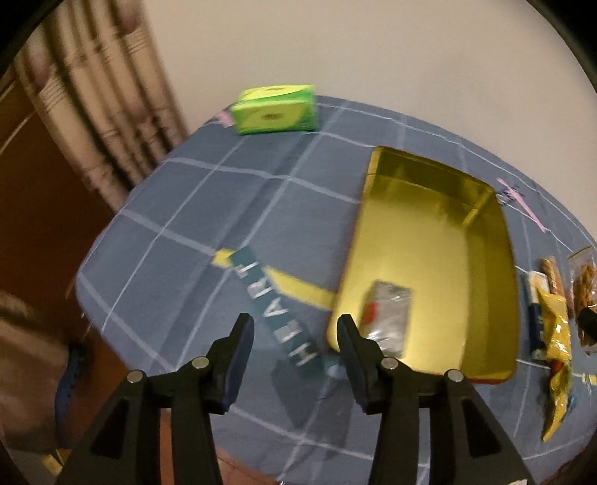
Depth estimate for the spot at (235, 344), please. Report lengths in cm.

The camera is 8.6 cm from the spot at (235, 344).

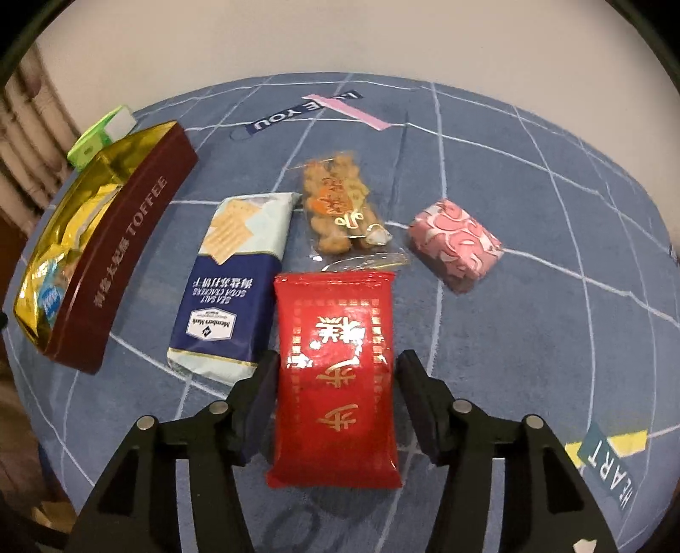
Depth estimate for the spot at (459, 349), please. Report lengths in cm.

The camera is 12.4 cm from the spot at (459, 349).

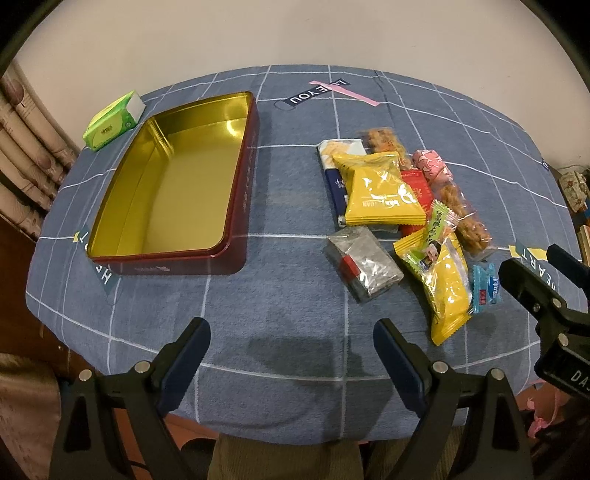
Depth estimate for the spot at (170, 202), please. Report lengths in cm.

The camera is 25.1 cm from the spot at (170, 202).

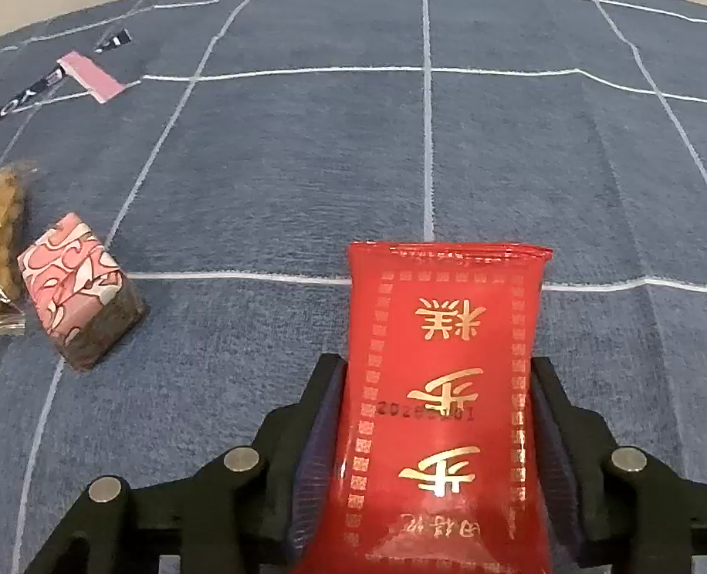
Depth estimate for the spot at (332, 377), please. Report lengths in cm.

The camera is 10.7 cm from the spot at (332, 377).

